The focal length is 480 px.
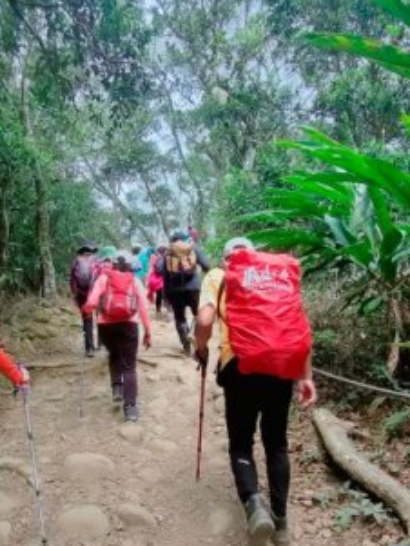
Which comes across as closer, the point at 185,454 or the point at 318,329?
the point at 185,454

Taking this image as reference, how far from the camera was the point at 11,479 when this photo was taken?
3985 millimetres

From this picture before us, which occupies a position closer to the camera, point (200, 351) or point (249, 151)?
point (200, 351)

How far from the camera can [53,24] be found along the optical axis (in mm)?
7415

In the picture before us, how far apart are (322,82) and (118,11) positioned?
32.4 ft

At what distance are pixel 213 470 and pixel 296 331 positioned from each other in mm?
1857

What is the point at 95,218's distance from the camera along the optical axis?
1970 cm

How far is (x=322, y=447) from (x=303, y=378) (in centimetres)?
132

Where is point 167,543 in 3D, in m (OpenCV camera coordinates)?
(-0.26, 1.91, 3.12)

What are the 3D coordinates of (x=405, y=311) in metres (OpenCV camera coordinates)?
(1.57, 0.34, 3.89)

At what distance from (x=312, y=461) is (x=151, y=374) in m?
3.45

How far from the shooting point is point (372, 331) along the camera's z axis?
4.95 m

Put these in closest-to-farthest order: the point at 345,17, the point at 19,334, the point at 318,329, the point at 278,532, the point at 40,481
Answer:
the point at 278,532
the point at 40,481
the point at 318,329
the point at 19,334
the point at 345,17

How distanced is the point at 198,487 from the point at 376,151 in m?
5.68

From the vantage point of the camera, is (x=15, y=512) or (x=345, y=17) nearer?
(x=15, y=512)

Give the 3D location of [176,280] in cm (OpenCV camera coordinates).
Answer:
(-42, 17, 719)

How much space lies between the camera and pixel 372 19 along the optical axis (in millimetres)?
15006

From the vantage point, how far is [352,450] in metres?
3.70

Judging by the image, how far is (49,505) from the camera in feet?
11.8

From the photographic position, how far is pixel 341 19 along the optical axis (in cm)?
1557

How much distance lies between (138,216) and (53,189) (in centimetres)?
2020

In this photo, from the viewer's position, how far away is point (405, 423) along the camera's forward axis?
399 cm

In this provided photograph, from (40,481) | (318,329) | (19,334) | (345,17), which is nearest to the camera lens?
(40,481)
